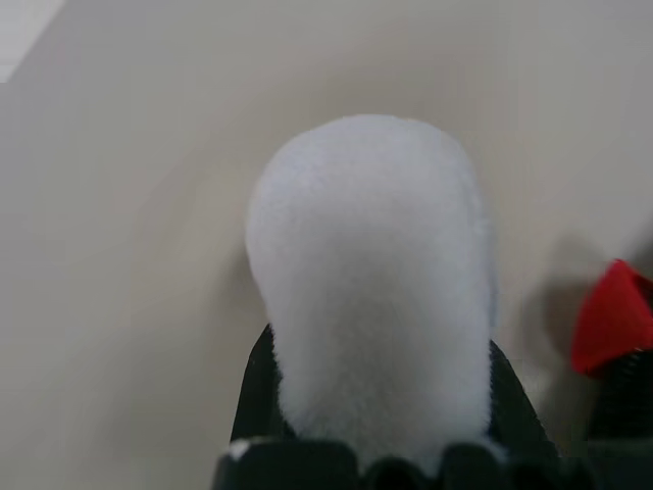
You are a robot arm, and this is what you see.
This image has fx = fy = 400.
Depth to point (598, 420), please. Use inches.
3.5 inches.

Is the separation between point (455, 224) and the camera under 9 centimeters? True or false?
True.

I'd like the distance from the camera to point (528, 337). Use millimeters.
110 millimeters.

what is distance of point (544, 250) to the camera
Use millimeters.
114 millimeters.

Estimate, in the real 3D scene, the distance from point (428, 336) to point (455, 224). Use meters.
0.019 meters.

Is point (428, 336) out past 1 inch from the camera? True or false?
True.

